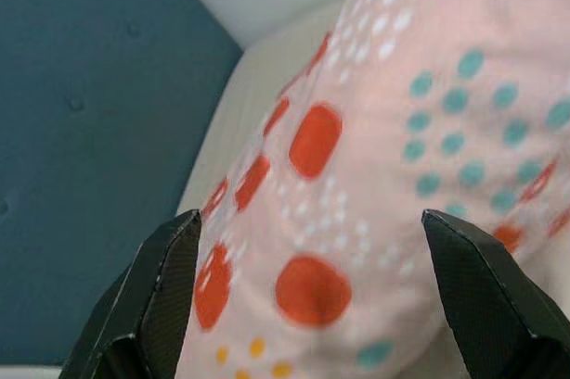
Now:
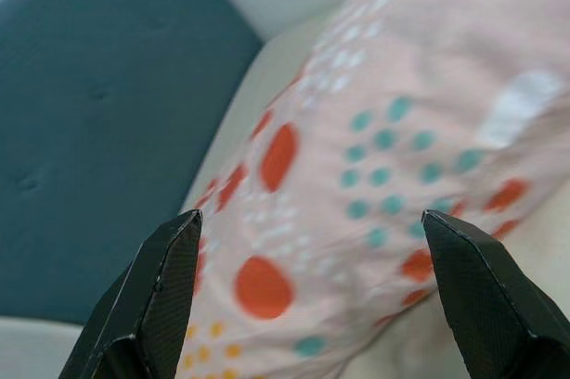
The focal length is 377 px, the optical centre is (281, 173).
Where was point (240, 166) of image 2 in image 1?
[261, 158]
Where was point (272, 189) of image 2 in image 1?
[311, 176]
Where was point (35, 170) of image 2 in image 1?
[6, 190]
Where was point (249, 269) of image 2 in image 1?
[293, 269]
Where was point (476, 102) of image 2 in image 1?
[568, 45]
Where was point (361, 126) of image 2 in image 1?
[424, 90]
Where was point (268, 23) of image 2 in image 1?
[249, 28]
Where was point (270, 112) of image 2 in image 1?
[285, 100]
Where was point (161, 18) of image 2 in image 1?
[138, 23]
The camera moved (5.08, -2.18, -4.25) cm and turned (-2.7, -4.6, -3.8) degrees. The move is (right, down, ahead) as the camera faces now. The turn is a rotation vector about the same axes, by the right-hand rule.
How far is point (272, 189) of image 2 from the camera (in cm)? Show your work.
In image 1: (311, 176)
Lens distortion: small
Without the rotation = (311, 176) rotated by (2.7, 4.6, 3.8) degrees = (342, 161)
Disparity in x = 342 - 272 = 70 px
Pixels from centre = 342 - 281 = 61 px
Depth = (focal length * move right - pixels from centre * move ahead) / disparity = (377 * 5.08 - 61 * (-4.25)) / 70 = (1915.16 - (-259.25)) / 70 = 2174.41 / 70 = 31.1 cm
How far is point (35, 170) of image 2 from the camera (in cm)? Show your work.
In image 1: (6, 190)
Lens distortion: small
Without the rotation = (6, 190) rotated by (2.7, 4.6, 3.8) degrees = (50, 155)
Disparity in x = 50 - 35 = 15 px
Pixels from centre = 50 - 281 = -231 px
Depth = (focal length * move right - pixels from centre * move ahead) / disparity = (377 * 5.08 - (-231) * (-4.25)) / 15 = (1915.16 - 981.75) / 15 = 933.41 / 15 = 62.2 cm
